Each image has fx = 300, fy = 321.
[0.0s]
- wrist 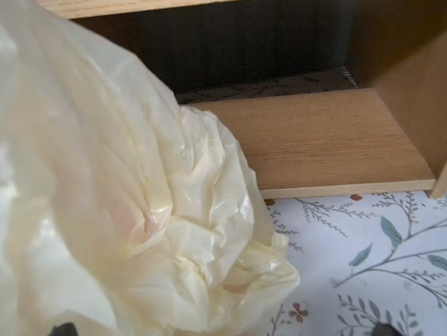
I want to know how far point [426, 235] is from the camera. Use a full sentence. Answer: Looking through the camera, point [426, 235] is about 23.0 centimetres away.
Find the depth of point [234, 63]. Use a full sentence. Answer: From where the picture was taken, point [234, 63] is about 45.0 centimetres away.
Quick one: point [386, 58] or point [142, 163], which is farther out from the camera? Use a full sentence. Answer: Comparing point [142, 163] with point [386, 58], the object at greater depth is point [386, 58].
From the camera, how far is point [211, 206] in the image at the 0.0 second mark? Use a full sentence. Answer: The distance between the lens and point [211, 206] in the image at the 0.0 second mark is 14.4 centimetres.
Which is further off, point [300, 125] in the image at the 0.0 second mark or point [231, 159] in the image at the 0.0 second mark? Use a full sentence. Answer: In terms of distance to the camera, between point [300, 125] in the image at the 0.0 second mark and point [231, 159] in the image at the 0.0 second mark the larger belongs to point [300, 125] in the image at the 0.0 second mark.
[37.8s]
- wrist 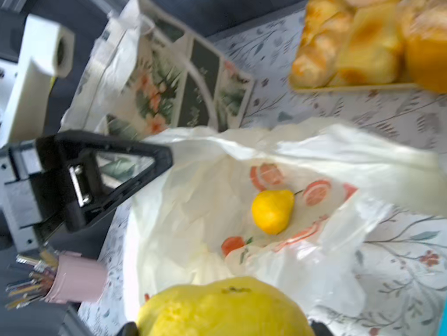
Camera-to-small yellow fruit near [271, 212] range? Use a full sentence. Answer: The distance between the lens and the small yellow fruit near [271, 212] is 35.4 centimetres.
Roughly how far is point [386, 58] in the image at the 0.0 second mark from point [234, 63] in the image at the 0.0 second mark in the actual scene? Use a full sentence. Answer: distance from point [386, 58] in the image at the 0.0 second mark to point [234, 63] in the image at the 0.0 second mark is roughly 21.2 centimetres
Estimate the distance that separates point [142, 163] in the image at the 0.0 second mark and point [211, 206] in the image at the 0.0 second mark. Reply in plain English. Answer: Straight-line distance, point [142, 163] in the image at the 0.0 second mark to point [211, 206] in the image at the 0.0 second mark: 3.8 centimetres.
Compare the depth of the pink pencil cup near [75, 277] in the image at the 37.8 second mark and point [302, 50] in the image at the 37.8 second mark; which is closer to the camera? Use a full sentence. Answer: When the pink pencil cup near [75, 277] in the image at the 37.8 second mark and point [302, 50] in the image at the 37.8 second mark are compared by distance to the camera, the closer is point [302, 50] in the image at the 37.8 second mark.
